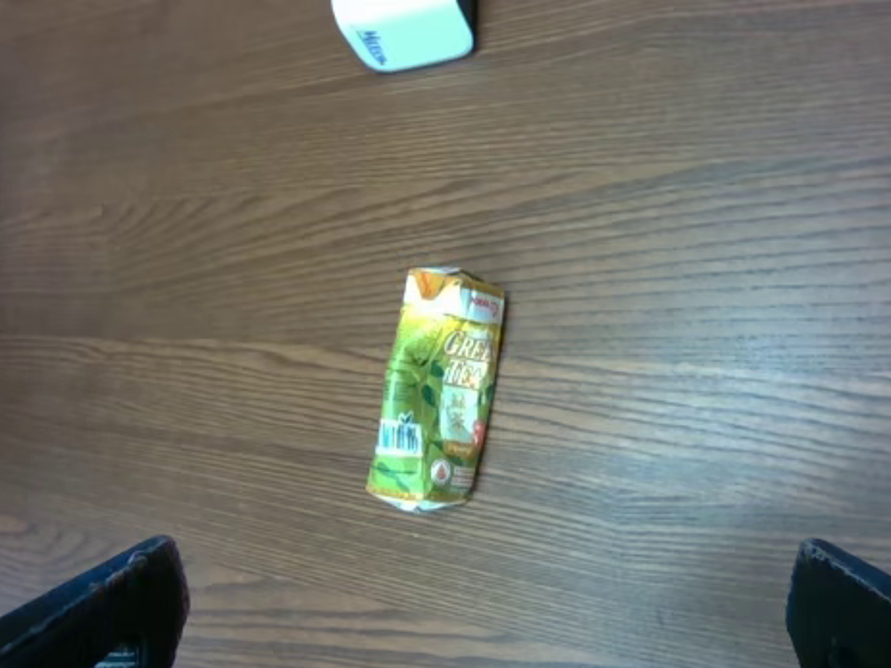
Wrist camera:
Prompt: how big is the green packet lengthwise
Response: 13.4 centimeters

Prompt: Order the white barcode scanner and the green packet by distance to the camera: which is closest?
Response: the green packet

